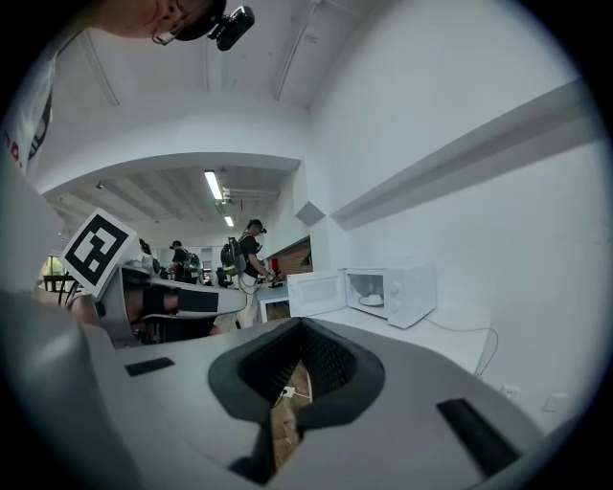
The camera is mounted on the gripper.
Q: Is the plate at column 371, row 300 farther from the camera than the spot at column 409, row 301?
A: Yes.
